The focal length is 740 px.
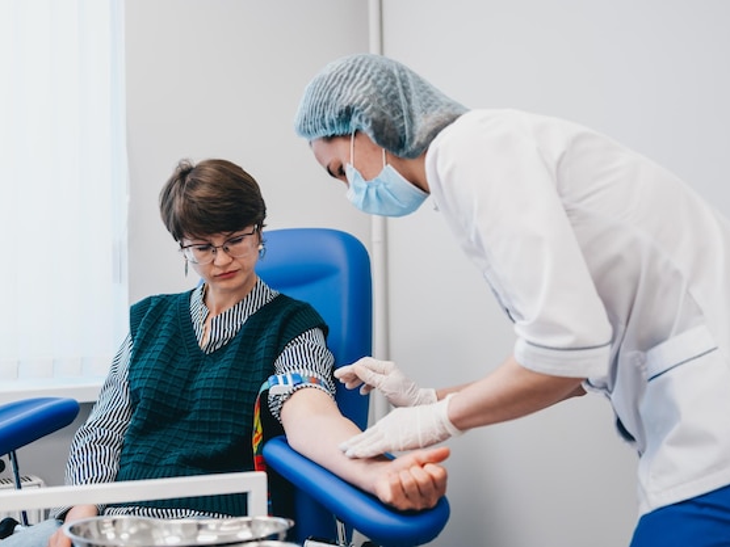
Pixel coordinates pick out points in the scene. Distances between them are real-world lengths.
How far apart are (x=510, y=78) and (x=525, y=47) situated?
89 millimetres

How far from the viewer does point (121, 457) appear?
160cm

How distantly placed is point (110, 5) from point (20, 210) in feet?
2.38

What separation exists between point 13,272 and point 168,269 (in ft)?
1.51

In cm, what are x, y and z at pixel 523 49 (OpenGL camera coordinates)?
(38, 54, -178)

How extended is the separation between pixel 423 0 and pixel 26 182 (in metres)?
1.35

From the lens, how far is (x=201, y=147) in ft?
8.24

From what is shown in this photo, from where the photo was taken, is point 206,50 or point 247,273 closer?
point 247,273

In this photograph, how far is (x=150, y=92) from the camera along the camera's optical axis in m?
2.45

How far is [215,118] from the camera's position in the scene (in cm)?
253

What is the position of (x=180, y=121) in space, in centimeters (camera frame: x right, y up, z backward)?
(-61, 51, -248)

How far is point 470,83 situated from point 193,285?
1135 mm

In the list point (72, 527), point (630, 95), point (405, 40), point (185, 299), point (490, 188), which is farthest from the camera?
point (405, 40)

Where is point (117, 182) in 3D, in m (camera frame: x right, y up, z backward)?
(-0.80, 0.29, -2.41)

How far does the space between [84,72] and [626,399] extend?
2002 mm

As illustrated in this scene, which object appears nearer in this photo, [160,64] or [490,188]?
[490,188]

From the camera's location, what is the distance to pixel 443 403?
42.1 inches

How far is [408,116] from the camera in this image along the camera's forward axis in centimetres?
113

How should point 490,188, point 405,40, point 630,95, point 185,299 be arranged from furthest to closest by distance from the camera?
point 405,40 → point 185,299 → point 630,95 → point 490,188

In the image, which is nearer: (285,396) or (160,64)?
(285,396)

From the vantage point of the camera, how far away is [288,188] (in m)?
2.61

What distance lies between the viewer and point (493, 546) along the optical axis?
6.60 feet

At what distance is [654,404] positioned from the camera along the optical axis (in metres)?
0.97
